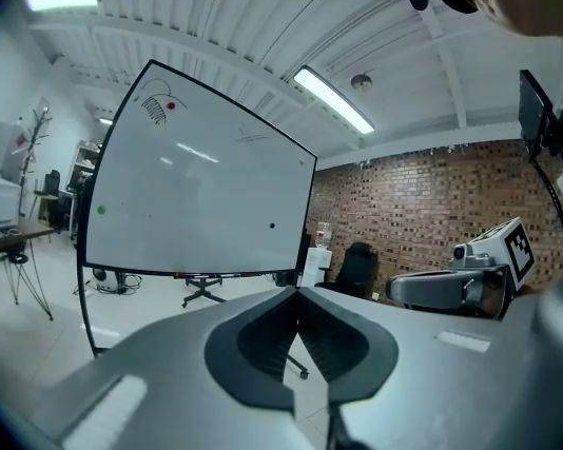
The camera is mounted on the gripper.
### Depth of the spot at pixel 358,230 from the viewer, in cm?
About 231.1 cm from the camera.

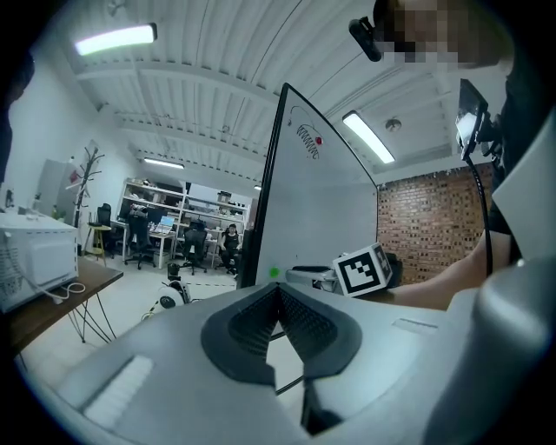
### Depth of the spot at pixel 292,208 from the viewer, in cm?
About 37.4 cm from the camera.

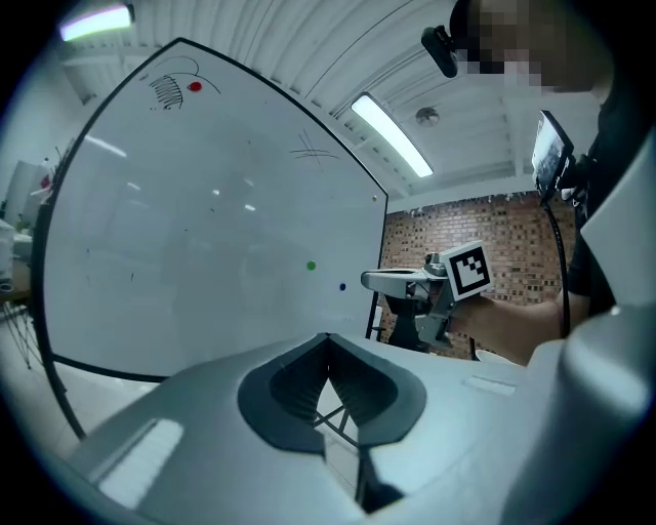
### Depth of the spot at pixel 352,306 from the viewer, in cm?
About 67.6 cm from the camera.

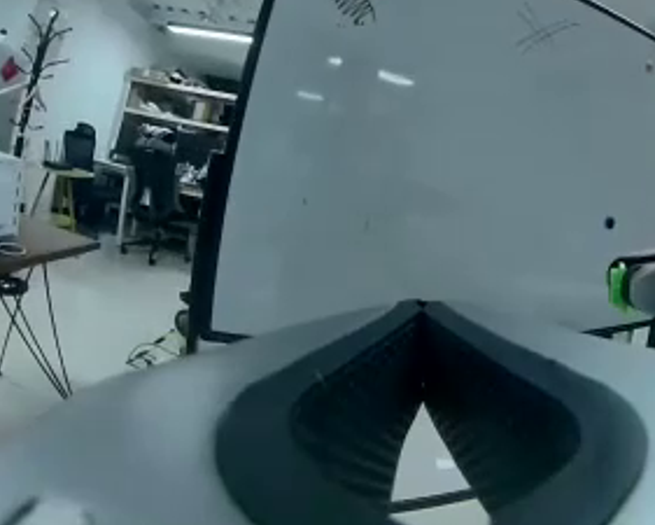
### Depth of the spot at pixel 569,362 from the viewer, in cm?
About 6.3 cm from the camera.

